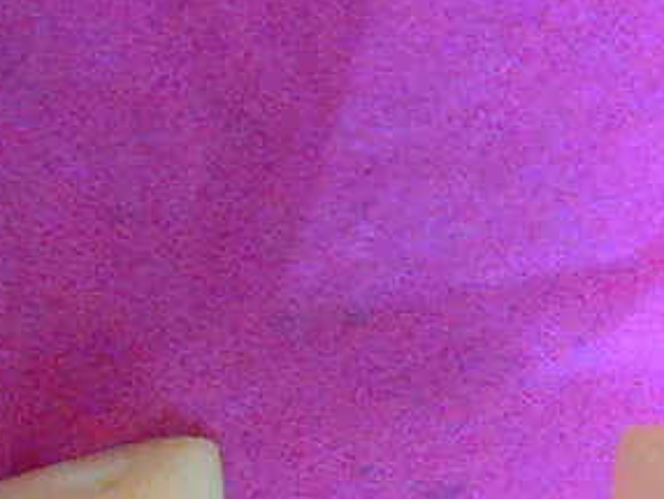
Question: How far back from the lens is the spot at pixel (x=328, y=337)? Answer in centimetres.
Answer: 9.3

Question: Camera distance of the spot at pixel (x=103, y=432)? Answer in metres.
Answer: 0.088

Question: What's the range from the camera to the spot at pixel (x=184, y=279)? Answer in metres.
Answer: 0.082

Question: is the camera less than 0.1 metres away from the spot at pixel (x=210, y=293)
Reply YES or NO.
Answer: YES

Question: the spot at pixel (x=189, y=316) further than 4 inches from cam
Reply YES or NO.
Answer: NO

